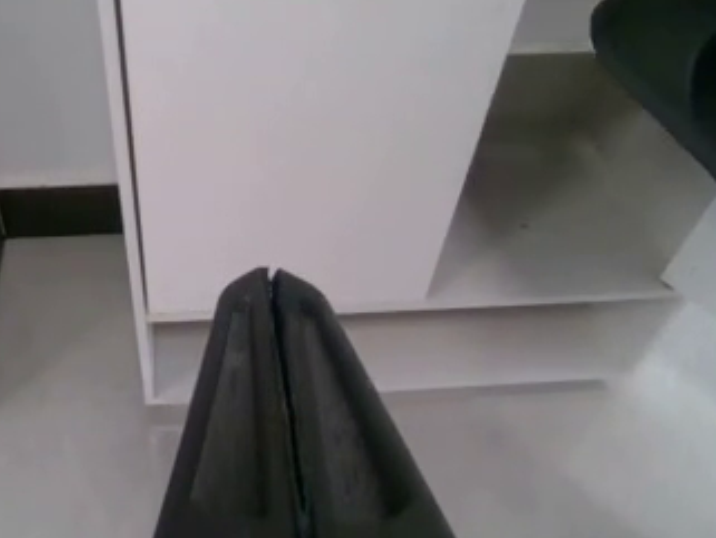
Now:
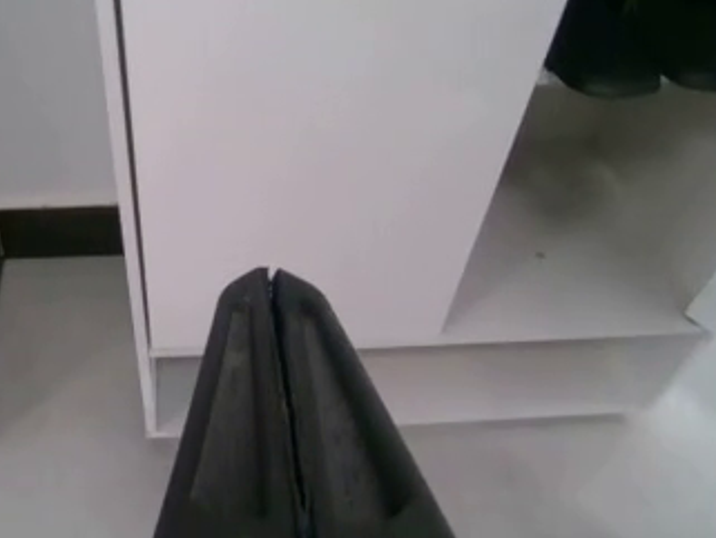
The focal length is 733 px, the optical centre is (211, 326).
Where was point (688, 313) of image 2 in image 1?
[662, 278]
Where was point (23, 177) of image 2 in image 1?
[25, 157]
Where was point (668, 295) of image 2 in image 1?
[643, 261]
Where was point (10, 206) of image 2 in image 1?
[11, 185]
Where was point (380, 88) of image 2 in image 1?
[362, 54]
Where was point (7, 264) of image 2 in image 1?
[9, 243]
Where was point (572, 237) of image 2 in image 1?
[553, 209]
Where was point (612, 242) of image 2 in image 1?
[591, 213]
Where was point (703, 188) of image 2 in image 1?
[676, 158]
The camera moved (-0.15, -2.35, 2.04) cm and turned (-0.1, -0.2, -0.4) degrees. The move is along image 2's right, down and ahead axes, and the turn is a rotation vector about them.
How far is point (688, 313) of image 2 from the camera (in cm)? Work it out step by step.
Same point in image 1: (662, 278)
Lens distortion: small
Corrected for the turn = (662, 278) rotated by (0.1, 0.2, 0.4) degrees = (666, 280)
Shift in y = 280 - 313 = -33 px
Pixels from centre = 280 - 326 = -46 px
Depth = (focal length * move down - pixels from centre * move ahead) / shift = (733 * (-2.35) - (-46) * 2.04) / (-33) = (-1722.55 - (-93.84)) / (-33) = -1628.71 / (-33) = 49.4 cm
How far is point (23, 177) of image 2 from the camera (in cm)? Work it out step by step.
Same point in image 1: (25, 157)
Lens distortion: small
Corrected for the turn = (25, 157) rotated by (0.1, 0.2, 0.4) degrees = (29, 155)
Shift in y = 155 - 177 = -22 px
Pixels from centre = 155 - 326 = -171 px
Depth = (focal length * move down - pixels from centre * move ahead) / shift = (733 * (-2.35) - (-171) * 2.04) / (-22) = (-1722.55 - (-348.84)) / (-22) = -1373.71 / (-22) = 62.4 cm
